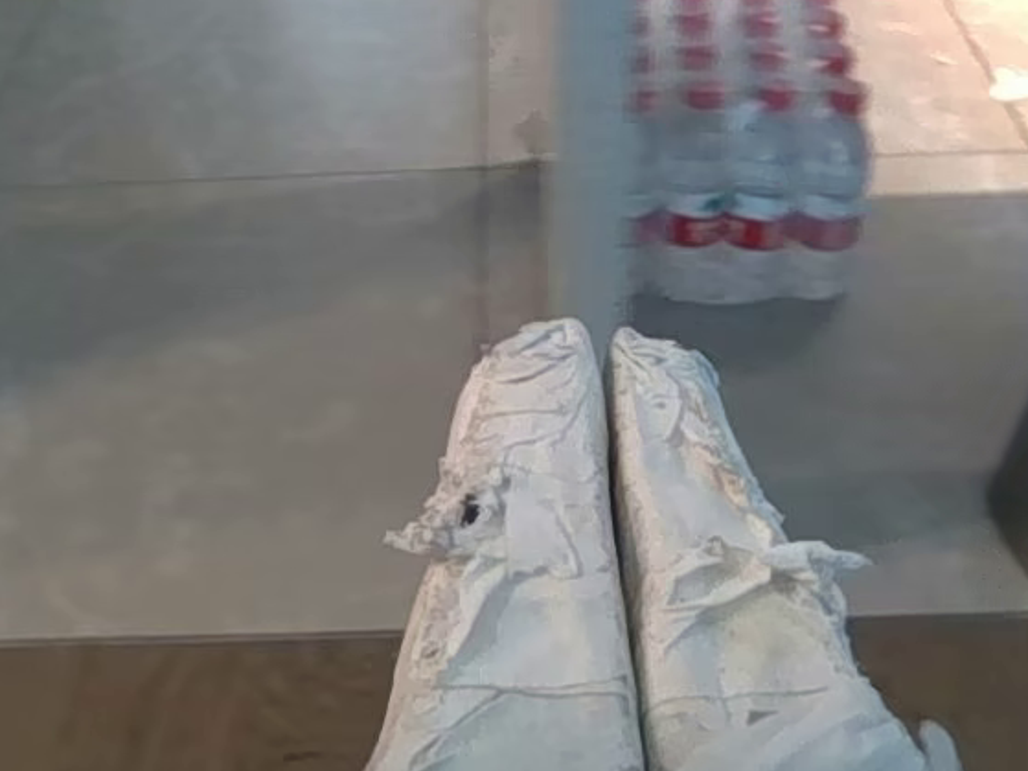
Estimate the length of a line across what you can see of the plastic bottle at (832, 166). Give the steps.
Physical span: about 20.4 cm
Edge pixels: (818, 298), (842, 84)
Apparent span = sqrt((842 - 818)^2 + (298 - 84)^2) = 215 px
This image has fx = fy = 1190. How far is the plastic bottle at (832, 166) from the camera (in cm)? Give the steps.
Distance = focal length * physical span / apparent span = 1190 * 20.4 / 215 = 112.9 cm
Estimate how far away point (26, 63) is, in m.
1.568
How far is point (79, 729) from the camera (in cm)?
86.5
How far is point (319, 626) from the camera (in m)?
0.921
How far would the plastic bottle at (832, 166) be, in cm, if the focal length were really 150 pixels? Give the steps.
Distance = focal length * physical span / apparent span = 150 * 20.4 / 215 = 14.2 cm
